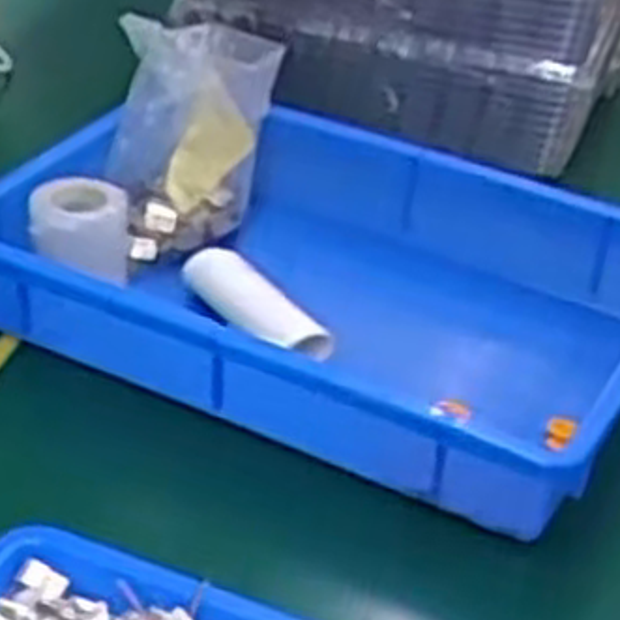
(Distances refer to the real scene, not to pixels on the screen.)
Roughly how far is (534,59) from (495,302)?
200 millimetres

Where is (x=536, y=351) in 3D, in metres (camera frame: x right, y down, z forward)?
(0.126, 0.023, 0.783)

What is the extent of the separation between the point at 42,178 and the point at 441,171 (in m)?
0.235

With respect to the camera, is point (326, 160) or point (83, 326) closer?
point (83, 326)

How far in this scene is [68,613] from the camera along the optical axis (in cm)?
57.0

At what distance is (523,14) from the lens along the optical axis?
92.4 centimetres

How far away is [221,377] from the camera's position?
0.682 m

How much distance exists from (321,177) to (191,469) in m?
0.245

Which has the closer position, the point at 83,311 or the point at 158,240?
the point at 83,311

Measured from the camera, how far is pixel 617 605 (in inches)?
24.98

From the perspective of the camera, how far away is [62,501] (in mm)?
673

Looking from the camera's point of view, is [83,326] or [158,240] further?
[158,240]

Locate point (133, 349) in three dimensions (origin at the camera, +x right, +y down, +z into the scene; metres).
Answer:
(-0.091, 0.020, 0.710)

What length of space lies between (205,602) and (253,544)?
0.118 metres

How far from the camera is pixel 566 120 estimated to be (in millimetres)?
948

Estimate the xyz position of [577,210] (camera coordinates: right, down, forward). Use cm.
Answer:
(15.1, -5.6, 79.8)

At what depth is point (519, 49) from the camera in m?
0.930

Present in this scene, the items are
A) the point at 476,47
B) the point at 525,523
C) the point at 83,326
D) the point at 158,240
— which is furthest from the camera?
the point at 476,47

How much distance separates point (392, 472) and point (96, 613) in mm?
165

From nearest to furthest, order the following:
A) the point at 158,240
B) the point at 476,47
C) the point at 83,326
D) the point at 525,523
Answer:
the point at 525,523 → the point at 83,326 → the point at 158,240 → the point at 476,47

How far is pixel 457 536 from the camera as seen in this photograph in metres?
0.664

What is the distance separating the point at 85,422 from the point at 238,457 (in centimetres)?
8.1

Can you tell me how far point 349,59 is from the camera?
960 mm
